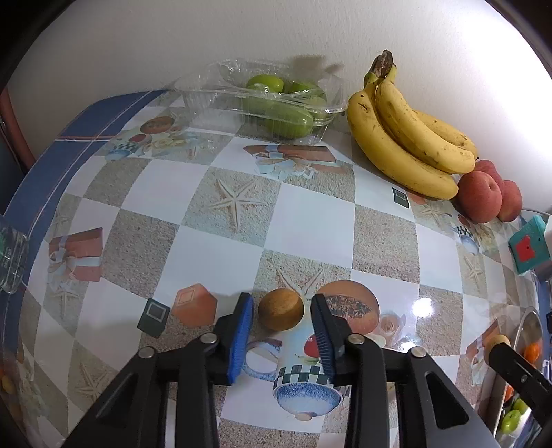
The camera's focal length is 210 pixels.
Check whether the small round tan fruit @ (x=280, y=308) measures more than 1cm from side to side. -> Yep.
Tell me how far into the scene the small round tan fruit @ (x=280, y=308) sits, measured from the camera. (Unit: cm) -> 11.3cm.
